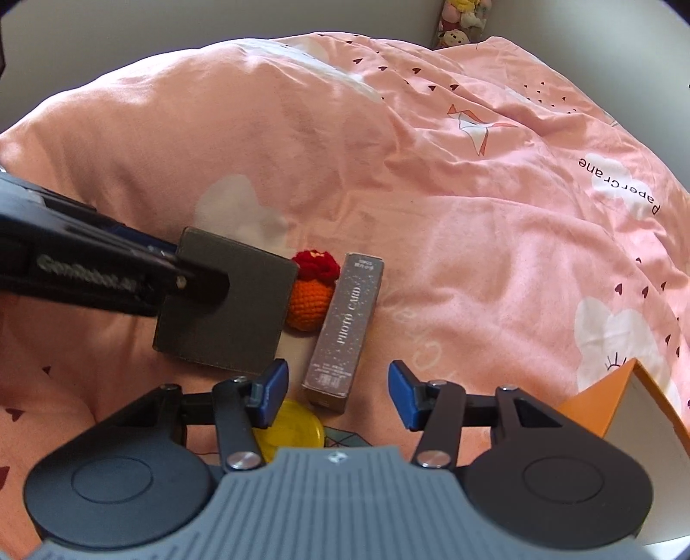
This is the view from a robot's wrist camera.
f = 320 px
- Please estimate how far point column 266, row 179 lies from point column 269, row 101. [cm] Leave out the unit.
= 6.6
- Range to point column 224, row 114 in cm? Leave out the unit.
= 19.1
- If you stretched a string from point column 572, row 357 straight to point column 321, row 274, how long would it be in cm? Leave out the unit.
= 22.0
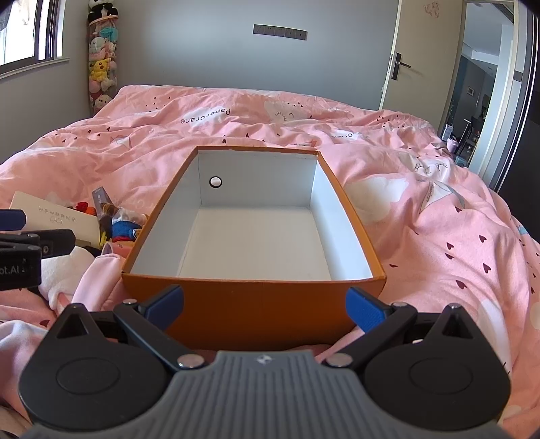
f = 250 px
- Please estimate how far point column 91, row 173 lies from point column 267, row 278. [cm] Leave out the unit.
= 42.5
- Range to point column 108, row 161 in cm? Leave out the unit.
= 46.3
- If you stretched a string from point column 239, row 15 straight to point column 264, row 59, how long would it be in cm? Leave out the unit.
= 42.6
